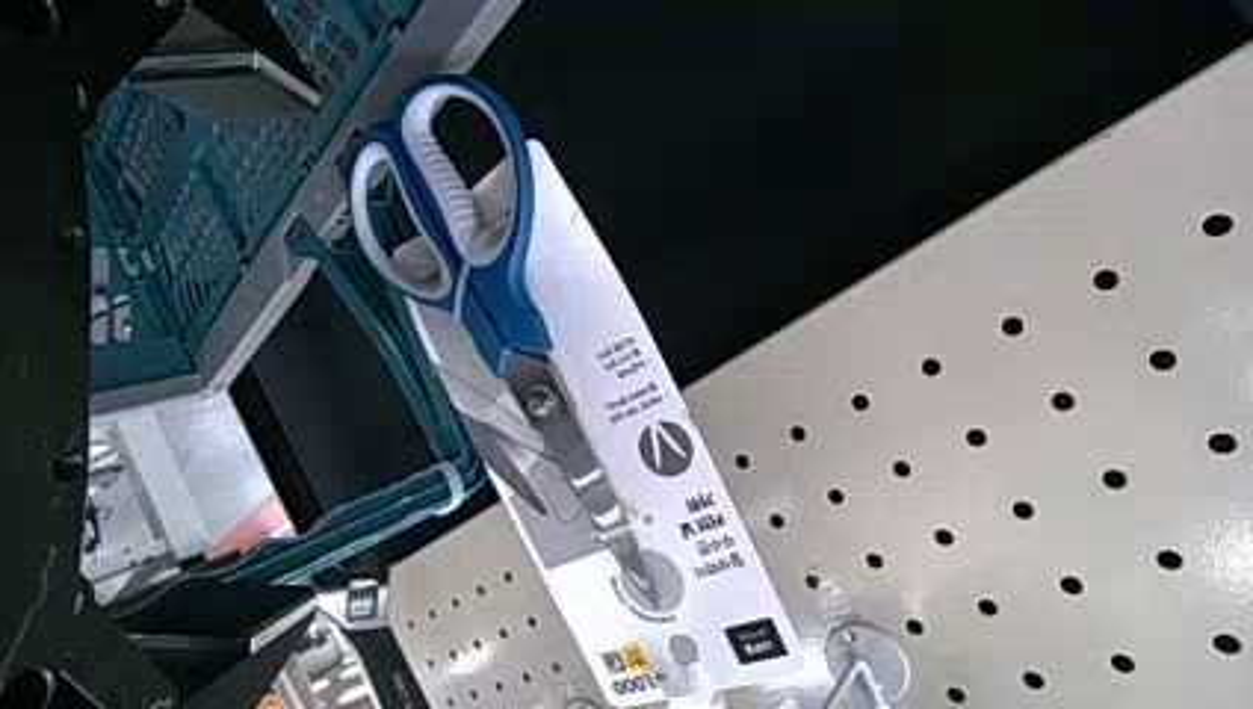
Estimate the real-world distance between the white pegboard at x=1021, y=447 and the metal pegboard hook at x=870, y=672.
My estimate is 11.1 centimetres.

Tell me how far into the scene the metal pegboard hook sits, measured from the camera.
Somewhere near 25.8 centimetres.

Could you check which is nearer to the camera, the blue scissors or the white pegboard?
The blue scissors sits closer.

